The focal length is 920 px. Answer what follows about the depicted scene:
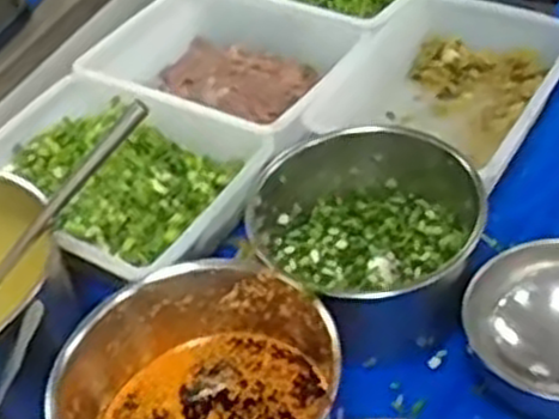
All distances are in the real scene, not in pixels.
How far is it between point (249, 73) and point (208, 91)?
9.5 centimetres

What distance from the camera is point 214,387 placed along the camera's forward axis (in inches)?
28.26

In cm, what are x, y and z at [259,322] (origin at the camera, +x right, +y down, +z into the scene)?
(-1.5, 8.8, 72.3)

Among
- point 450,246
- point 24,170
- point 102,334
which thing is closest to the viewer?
point 102,334

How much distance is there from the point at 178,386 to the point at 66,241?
0.181 metres

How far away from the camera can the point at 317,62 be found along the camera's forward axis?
1058mm

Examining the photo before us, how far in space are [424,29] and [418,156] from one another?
0.878 feet

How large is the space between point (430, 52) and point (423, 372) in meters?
0.427

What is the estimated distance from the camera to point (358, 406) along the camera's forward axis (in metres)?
0.747

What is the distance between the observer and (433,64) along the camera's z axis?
1.036 m

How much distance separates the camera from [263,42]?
107.6cm

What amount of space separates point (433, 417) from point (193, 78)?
0.518m

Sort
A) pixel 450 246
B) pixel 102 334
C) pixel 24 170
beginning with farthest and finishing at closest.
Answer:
pixel 24 170
pixel 450 246
pixel 102 334

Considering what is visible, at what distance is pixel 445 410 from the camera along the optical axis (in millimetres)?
734

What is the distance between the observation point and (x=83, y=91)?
101.1cm

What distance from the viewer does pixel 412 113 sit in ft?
3.281

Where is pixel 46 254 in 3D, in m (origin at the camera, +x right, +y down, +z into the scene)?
(-0.190, 0.037, 0.782)

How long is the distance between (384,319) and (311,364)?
9.4 centimetres

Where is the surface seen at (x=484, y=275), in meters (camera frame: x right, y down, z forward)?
(0.163, 0.053, 0.727)

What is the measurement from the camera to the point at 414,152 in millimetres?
824

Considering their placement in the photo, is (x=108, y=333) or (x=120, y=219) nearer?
(x=108, y=333)

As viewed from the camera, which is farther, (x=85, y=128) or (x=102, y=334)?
(x=85, y=128)

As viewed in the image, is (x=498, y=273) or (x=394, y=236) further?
(x=394, y=236)
